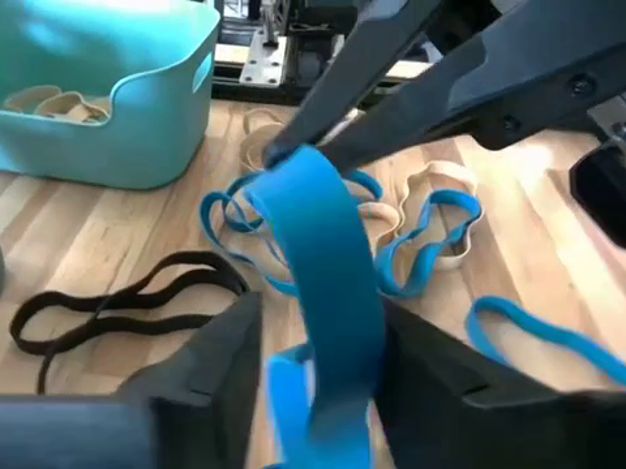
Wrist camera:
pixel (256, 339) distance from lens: 3.4 in
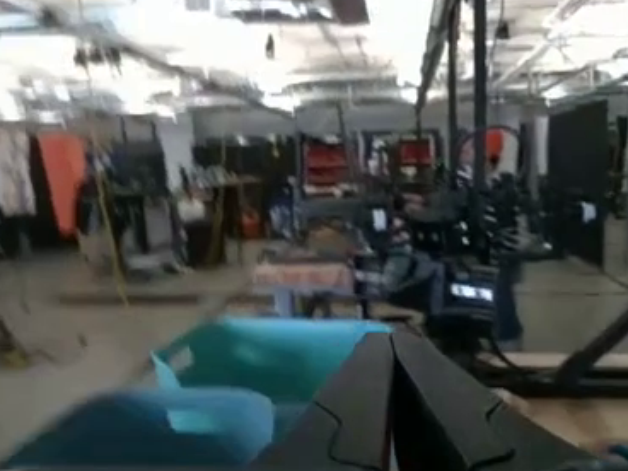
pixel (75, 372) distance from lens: 135.9 in
